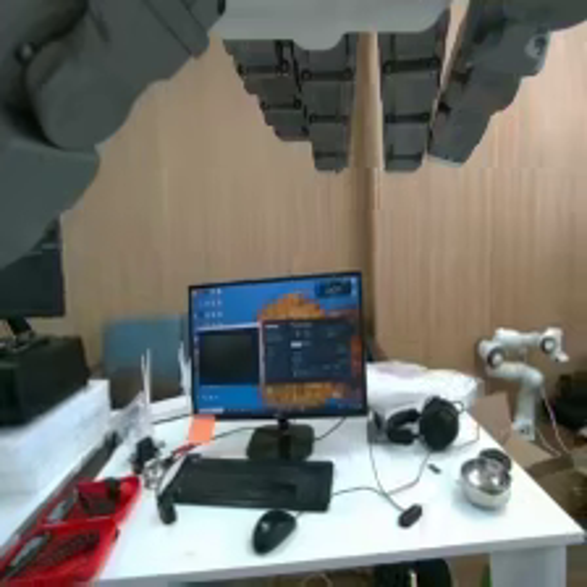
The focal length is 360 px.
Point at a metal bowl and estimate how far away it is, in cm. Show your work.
Location: (486, 483)
Edge pixels: (462, 483), (509, 483)
Apparent span = 509 − 462 = 47 px
Actual span ≈ 10.1 cm
Depth = focal length × actual span ÷ apparent span = 360 × 10.1 ÷ 47 = 77.4 cm
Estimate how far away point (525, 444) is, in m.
2.06
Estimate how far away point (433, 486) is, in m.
0.90
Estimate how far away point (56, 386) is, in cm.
113.5
